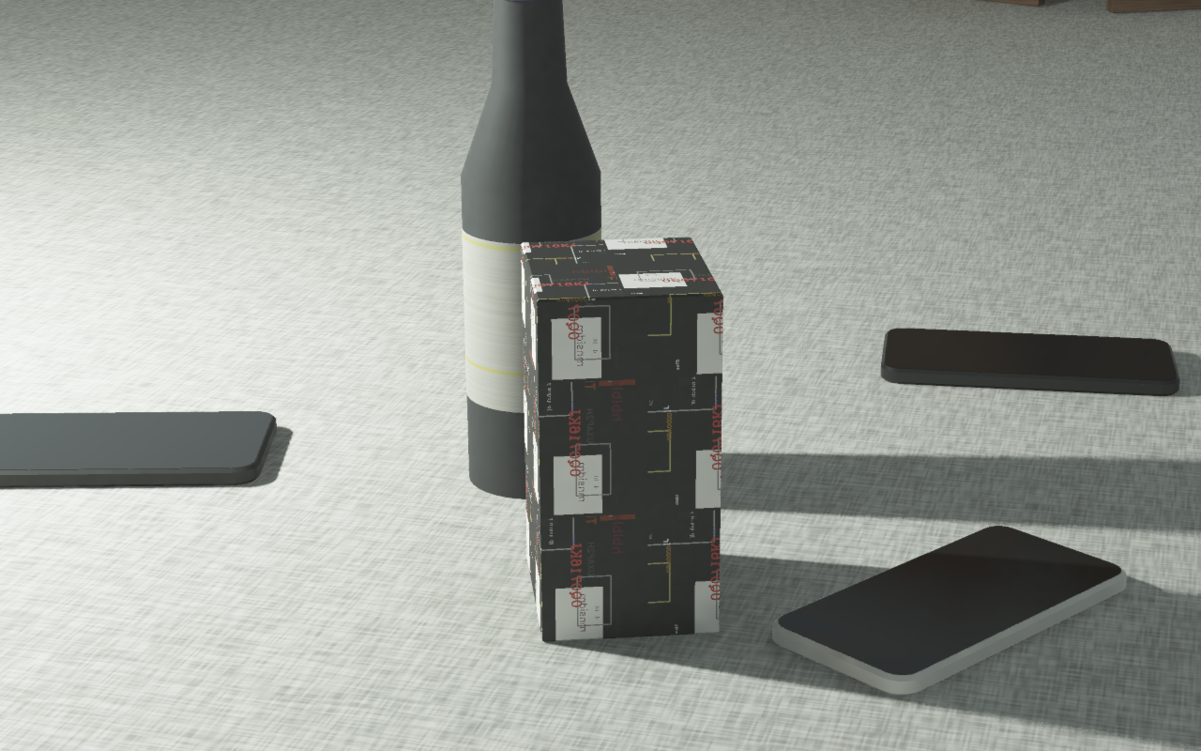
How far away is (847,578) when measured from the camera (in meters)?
0.857

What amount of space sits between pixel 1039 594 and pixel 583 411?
0.193 meters

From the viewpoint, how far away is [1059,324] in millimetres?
1171

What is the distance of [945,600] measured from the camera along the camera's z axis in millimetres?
818

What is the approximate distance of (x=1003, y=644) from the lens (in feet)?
2.598

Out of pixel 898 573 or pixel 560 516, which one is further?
pixel 898 573

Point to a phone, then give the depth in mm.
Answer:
(1029, 361), 1085 mm

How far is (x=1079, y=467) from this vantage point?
969mm

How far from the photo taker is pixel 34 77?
1.850 m

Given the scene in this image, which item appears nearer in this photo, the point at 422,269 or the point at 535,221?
the point at 535,221

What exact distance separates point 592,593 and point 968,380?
1.111ft

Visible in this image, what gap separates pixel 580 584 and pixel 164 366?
1.283ft

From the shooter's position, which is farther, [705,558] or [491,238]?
[491,238]

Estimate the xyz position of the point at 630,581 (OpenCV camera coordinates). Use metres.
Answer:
(0.011, 0.076, 0.800)

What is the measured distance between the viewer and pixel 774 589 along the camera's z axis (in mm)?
848

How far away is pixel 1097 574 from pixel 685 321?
0.664 feet

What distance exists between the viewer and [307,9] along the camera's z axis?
2.177 m

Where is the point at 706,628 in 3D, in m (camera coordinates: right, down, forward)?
(0.040, 0.095, 0.809)
